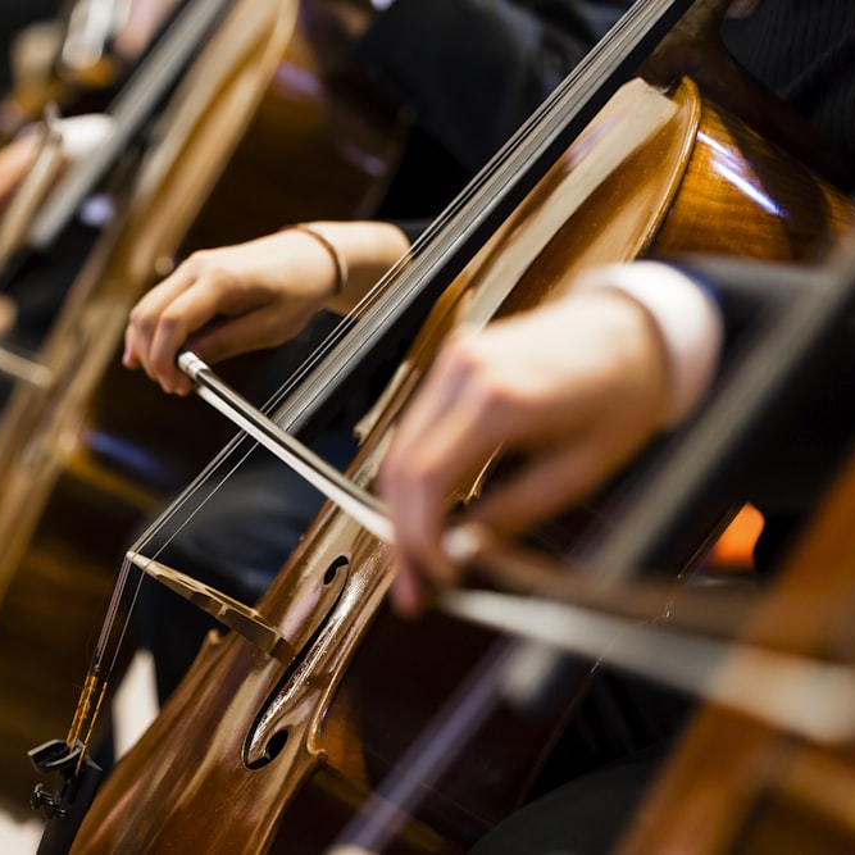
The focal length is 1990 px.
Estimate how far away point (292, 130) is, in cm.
156.5
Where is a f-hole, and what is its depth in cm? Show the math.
Position in the image: (282, 735)
Opposite edges: (254, 768), (344, 555)
Size in pixels = sqrt((344 - 254)**2 + (768 - 555)**2) = 231 px
True size ~ 13.0 cm
Depth = focal length * true size / size in pixels = 1990 * 13.0 / 231 = 112.0 cm
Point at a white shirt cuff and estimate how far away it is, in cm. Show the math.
Position in the image: (672, 323)
Opposite edges: (630, 264), (709, 385)
Size in pixels = sqrt((709 - 630)**2 + (385 - 264)**2) = 145 px
True size ~ 7.0 cm
Depth = focal length * true size / size in pixels = 1990 * 7.0 / 145 = 96.1 cm
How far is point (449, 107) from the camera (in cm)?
148.0
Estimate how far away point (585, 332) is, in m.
0.947
